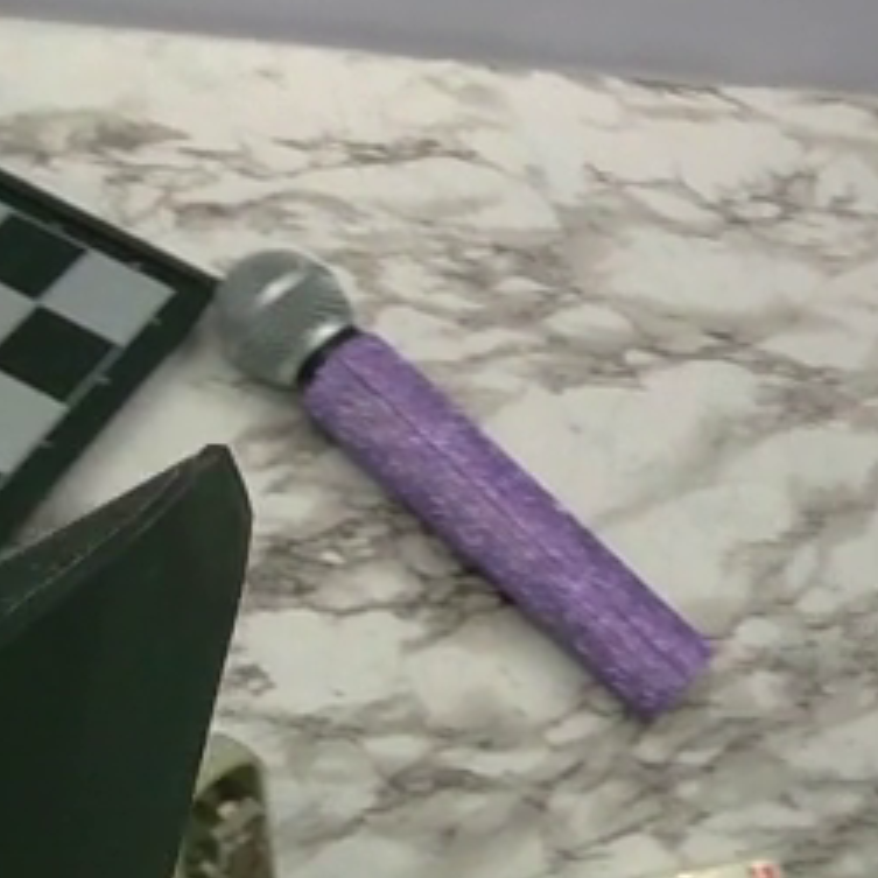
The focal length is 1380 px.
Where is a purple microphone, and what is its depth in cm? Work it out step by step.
Location: (285, 313)
Edge pixels: (234, 268), (672, 701)
Size in the image = √((672 − 234)² + (701 − 268)²) = 616 px
True size ≈ 23.6 cm
Distance from the camera = focal length × true size / size in the image = 1380 × 23.6 / 616 = 52.9 cm
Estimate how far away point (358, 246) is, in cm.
62.8
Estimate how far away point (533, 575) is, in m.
0.506
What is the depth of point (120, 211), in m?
0.588
